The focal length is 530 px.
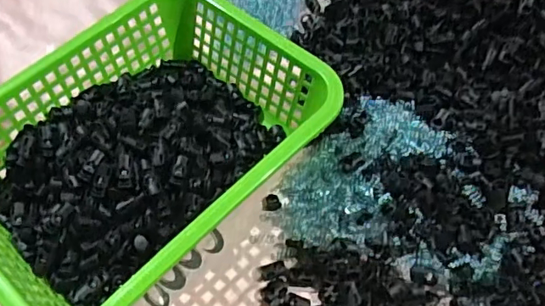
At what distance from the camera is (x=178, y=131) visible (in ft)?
1.47

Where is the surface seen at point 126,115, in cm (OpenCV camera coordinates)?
(-12.4, -3.2, 44.1)

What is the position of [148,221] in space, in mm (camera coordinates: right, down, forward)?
(-96, 53, 402)

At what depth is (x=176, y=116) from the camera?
45.5 cm

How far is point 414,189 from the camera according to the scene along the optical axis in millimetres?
433

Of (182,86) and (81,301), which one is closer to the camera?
(81,301)

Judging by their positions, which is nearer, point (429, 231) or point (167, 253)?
point (167, 253)

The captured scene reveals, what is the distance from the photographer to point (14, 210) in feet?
1.40

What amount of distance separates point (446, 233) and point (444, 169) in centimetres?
5.6

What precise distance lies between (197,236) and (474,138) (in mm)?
249

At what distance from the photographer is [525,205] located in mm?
429

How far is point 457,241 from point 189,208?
0.21 meters

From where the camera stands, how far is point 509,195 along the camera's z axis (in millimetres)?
434

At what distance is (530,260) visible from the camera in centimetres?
40.9

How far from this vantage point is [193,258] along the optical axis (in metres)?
0.43

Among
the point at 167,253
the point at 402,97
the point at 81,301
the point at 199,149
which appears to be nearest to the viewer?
the point at 167,253

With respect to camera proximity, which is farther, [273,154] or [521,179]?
[521,179]

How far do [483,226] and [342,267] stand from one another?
11.0 centimetres

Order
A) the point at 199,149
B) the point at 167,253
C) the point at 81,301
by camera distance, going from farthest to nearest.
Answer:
the point at 199,149 → the point at 81,301 → the point at 167,253

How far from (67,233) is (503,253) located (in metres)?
0.33

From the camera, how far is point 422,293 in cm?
41.2

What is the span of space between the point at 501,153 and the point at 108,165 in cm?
31.8

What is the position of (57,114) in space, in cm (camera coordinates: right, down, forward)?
(-18.9, -3.3, 45.1)
